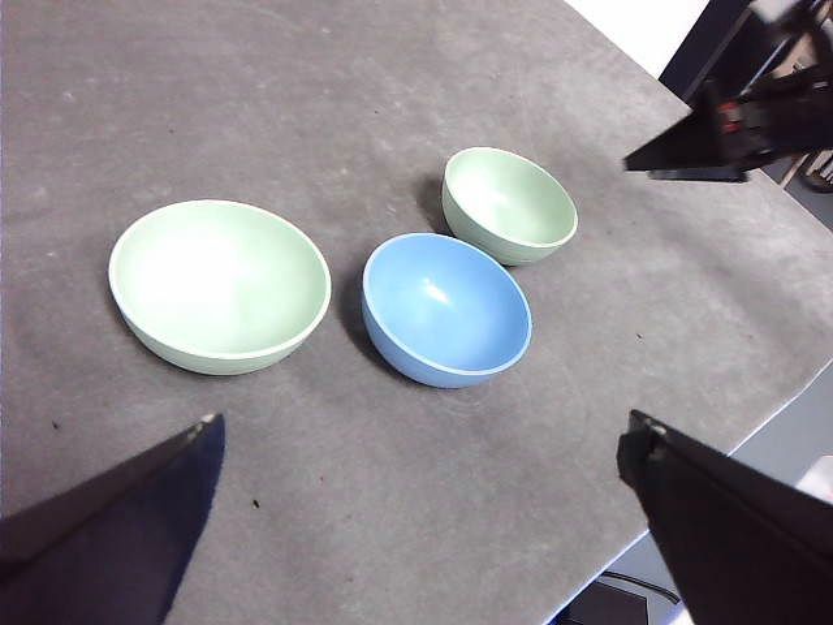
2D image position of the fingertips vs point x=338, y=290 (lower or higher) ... lower
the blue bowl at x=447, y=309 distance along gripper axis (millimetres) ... 362
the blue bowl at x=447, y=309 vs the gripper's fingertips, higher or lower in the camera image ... higher
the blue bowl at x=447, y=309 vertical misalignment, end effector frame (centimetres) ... down by 10.2
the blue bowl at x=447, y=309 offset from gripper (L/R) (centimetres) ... right by 1.8
